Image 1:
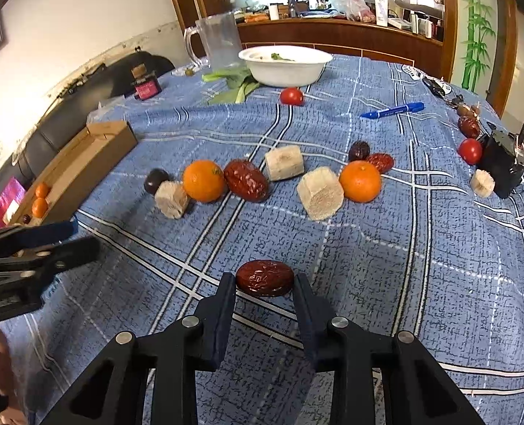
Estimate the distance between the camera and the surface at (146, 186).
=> 0.199 metres
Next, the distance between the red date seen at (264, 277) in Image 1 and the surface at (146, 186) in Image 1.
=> 0.156 metres
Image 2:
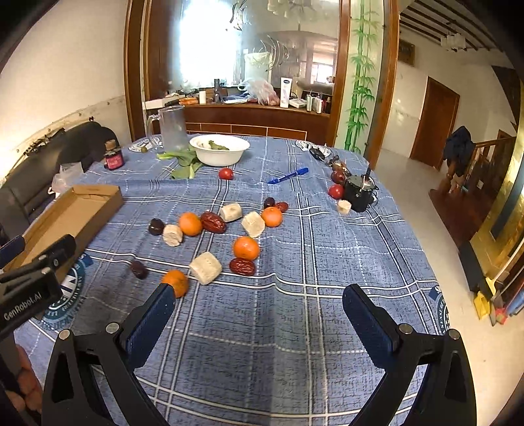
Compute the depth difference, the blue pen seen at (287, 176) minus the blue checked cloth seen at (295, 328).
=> 0.251 metres
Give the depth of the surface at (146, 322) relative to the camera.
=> 0.069 metres
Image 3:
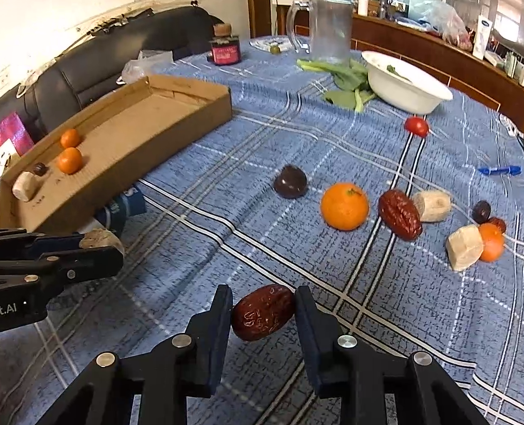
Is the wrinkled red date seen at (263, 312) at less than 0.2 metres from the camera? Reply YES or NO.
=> YES
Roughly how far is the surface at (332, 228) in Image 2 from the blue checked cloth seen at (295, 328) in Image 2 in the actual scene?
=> 0.177 metres
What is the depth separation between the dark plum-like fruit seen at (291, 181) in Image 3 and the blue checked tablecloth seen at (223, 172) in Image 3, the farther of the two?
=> 0.033 metres
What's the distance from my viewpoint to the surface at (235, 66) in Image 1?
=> 0.392 metres
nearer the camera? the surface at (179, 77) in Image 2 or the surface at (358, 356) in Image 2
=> the surface at (358, 356) in Image 2
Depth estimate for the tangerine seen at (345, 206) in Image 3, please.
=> 0.171 metres
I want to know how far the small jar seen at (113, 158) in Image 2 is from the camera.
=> 0.463 metres
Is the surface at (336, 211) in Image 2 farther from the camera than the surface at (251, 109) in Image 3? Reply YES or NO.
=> YES
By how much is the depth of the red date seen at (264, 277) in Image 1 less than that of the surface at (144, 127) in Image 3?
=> 0.185 metres
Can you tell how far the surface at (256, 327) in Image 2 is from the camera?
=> 0.193 metres
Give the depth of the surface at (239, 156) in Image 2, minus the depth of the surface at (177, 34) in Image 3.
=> -0.543 metres
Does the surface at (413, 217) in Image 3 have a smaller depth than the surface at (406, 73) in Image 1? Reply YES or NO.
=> YES
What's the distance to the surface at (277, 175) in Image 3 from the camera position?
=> 0.224 metres
